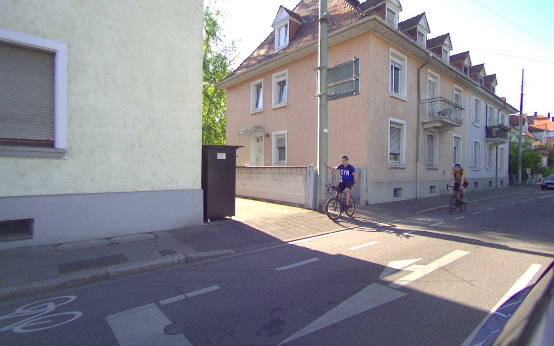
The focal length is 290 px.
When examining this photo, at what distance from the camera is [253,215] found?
8.37 metres

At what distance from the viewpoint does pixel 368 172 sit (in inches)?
476

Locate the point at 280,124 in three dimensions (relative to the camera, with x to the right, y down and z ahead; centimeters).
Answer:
(42, -252, 1638)

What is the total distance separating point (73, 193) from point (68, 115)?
1.44 metres

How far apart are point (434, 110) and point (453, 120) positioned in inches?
56.8

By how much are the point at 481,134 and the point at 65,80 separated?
26.1m

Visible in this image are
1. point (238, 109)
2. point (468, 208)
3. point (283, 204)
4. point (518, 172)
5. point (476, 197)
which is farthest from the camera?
point (518, 172)

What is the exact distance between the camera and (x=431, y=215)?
32.7 ft

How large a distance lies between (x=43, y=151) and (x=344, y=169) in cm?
766

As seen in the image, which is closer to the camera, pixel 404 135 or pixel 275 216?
pixel 275 216

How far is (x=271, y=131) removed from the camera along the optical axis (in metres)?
17.0

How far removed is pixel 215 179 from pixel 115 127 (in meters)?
2.57

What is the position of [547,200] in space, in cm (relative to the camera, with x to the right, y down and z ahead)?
(1466, 159, 1533)

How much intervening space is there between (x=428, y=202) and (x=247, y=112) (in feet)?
38.3

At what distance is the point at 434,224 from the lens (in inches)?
325

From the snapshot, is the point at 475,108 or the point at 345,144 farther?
the point at 475,108

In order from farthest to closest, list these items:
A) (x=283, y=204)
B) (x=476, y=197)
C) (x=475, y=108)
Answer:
(x=475, y=108)
(x=476, y=197)
(x=283, y=204)

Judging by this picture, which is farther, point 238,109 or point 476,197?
point 238,109

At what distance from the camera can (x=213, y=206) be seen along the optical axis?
7452mm

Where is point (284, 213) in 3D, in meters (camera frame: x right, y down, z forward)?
(0.35, 1.30, 8.88)

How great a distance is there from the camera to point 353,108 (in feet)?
41.6

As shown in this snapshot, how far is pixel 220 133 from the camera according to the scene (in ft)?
92.2

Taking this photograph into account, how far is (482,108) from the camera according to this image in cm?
2231
